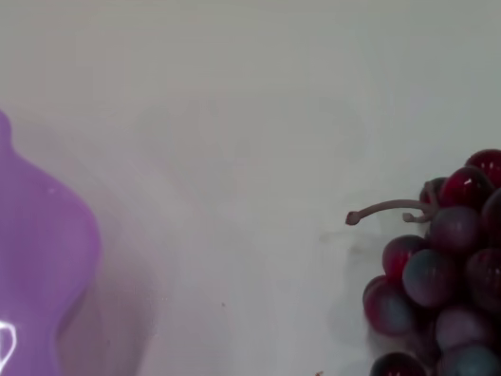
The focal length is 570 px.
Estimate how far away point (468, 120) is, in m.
0.290
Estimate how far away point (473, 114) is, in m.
0.292
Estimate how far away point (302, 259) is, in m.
0.252
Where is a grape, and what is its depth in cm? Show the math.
Pixel: (431, 274)
Endpoints: (419, 304), (440, 254)
Size in pixels = √((440 − 419)² + (304 − 254)²) = 54 px
Physical size ≈ 1.8 cm
Depth = focal length × physical size ÷ size in pixels = 570 × 1.8 ÷ 54 = 19.0 cm
